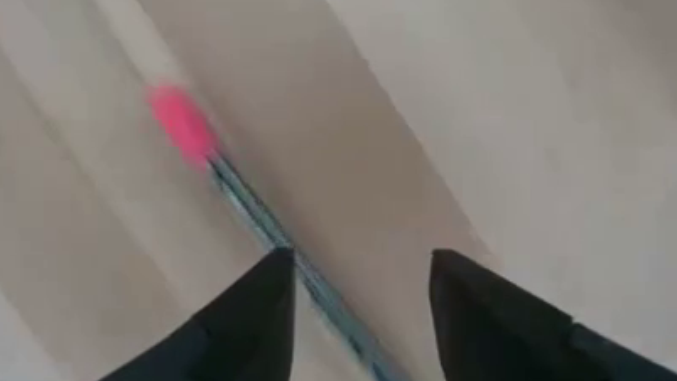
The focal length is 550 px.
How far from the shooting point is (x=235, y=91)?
168mm

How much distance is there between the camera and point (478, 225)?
0.175m

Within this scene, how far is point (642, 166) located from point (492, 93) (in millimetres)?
51

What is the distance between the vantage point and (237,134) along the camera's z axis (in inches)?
6.70

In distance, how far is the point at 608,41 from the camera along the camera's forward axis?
16.5 centimetres

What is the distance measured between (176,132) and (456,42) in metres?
0.090

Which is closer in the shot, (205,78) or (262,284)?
(262,284)

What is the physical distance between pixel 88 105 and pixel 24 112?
0.070 ft

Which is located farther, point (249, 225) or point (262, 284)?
point (249, 225)

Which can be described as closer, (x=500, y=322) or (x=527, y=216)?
(x=500, y=322)

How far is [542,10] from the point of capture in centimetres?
16.4

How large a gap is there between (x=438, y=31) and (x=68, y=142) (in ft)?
0.395

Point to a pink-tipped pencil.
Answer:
[281,238]

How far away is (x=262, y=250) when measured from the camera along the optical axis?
177 millimetres

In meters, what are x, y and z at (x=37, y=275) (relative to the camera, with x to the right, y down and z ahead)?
(-0.100, 0.028, 0.179)

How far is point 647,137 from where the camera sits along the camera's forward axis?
17.0 centimetres

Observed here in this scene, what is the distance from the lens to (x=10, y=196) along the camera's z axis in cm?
17.4

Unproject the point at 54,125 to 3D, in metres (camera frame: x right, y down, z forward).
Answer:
(-0.090, -0.021, 0.170)
